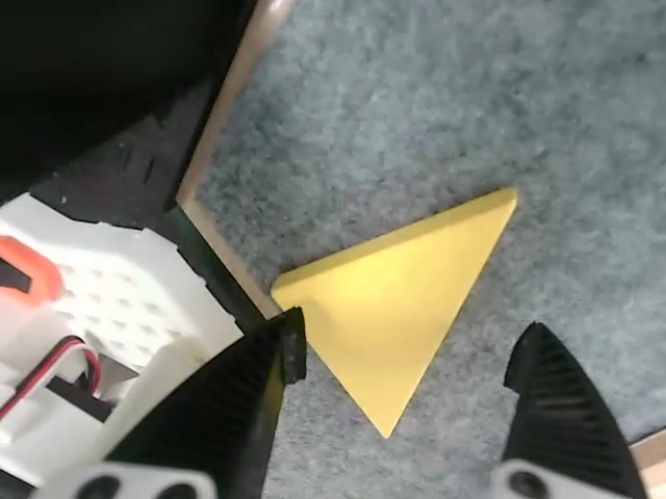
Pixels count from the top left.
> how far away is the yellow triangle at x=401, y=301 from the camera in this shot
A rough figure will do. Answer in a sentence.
Seen from the camera, the yellow triangle at x=401, y=301 lies at a depth of 0.14 meters.
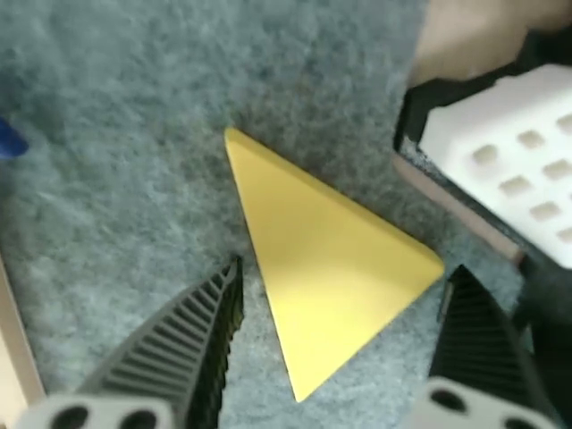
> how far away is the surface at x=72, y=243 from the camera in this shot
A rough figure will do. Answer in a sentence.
Seen from the camera, the surface at x=72, y=243 lies at a depth of 0.12 meters.
